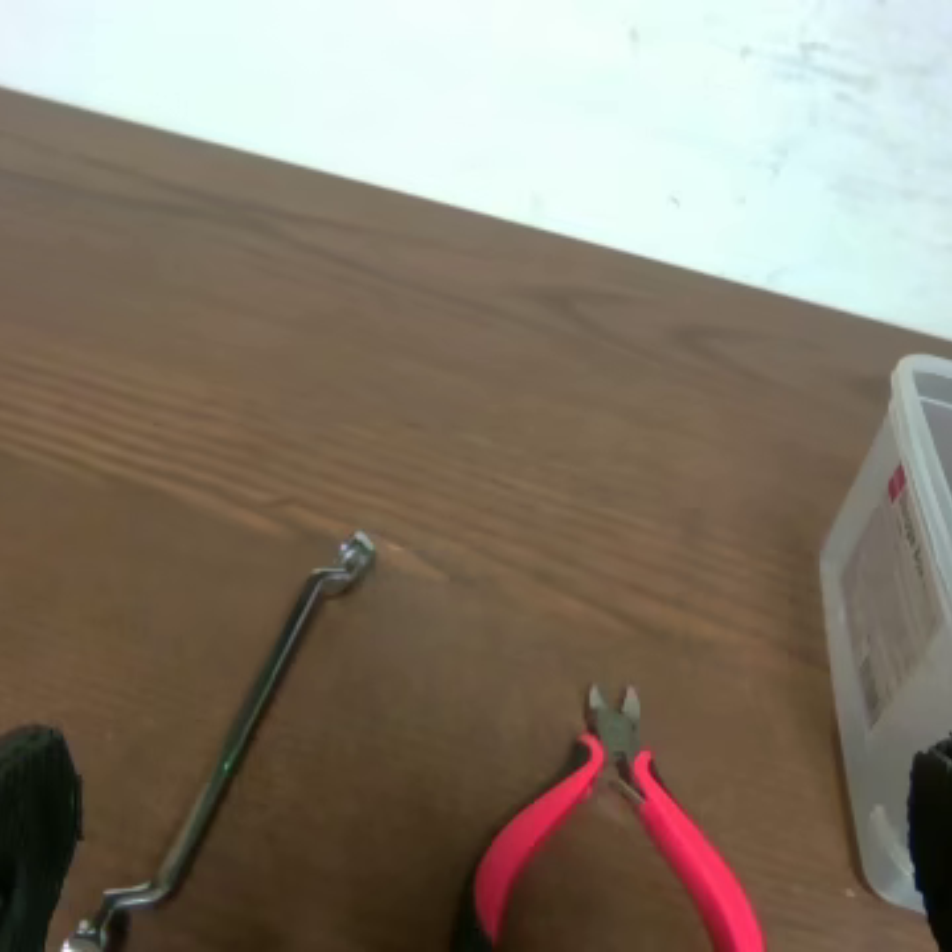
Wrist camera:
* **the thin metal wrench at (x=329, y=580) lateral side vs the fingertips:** left
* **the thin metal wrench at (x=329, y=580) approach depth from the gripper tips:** 195 mm
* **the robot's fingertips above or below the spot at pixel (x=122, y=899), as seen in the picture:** above
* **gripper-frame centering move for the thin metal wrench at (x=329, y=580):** left by 61 mm, down by 99 mm
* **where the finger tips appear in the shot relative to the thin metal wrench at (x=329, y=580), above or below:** below
